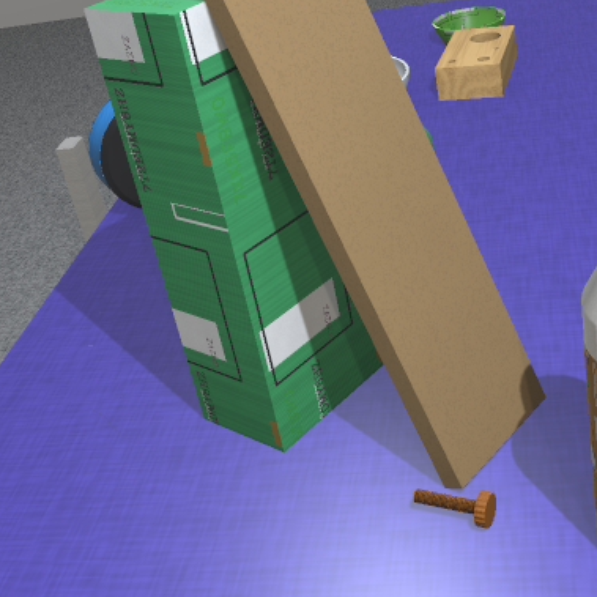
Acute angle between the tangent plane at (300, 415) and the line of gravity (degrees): 0
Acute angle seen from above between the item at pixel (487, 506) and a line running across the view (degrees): 28
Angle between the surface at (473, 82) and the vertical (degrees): 0
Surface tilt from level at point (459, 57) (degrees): 0
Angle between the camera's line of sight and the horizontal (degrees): 30
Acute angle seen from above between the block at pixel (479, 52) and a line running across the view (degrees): 73
